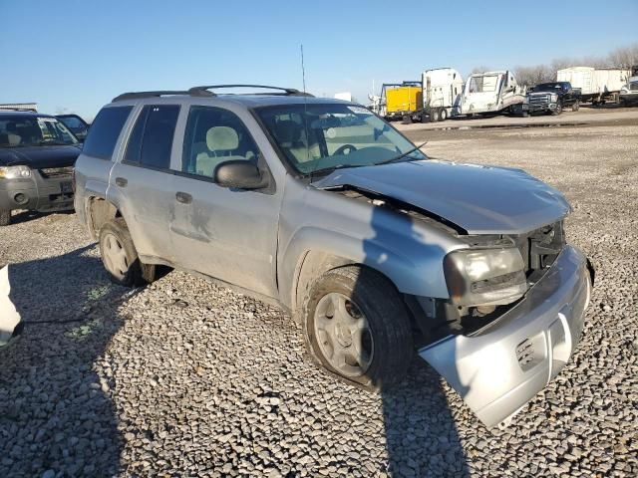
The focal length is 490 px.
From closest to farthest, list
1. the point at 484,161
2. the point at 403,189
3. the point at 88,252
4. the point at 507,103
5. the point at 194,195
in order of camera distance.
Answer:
the point at 403,189 → the point at 194,195 → the point at 88,252 → the point at 484,161 → the point at 507,103

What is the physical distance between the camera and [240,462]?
2480 mm

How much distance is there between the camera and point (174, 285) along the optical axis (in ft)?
16.4

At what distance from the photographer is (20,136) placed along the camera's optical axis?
870 centimetres

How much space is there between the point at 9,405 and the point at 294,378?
5.82 feet

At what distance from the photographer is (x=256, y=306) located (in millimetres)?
4379

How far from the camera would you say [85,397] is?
3080mm

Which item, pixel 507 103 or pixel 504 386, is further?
pixel 507 103

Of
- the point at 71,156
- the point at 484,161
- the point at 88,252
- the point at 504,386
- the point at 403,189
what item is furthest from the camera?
the point at 484,161

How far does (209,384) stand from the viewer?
3.18 metres

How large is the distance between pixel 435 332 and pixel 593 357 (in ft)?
4.46

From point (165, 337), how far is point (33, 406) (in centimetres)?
107

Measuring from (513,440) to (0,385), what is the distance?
3.23 metres

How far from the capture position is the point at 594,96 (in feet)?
138

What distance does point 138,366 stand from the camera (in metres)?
3.45

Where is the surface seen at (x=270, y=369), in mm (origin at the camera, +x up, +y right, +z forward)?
(-895, -330, 3320)

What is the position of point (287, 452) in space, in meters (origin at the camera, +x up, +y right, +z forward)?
(-1.12, -0.16, 2.54)

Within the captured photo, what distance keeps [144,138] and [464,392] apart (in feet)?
11.5

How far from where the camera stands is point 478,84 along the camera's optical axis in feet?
106

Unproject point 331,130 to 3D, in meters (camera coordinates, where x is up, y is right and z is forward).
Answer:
(0.87, 0.10, 3.93)

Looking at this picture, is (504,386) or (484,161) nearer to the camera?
(504,386)

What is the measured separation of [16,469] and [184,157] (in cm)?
241

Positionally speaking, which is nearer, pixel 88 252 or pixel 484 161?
pixel 88 252
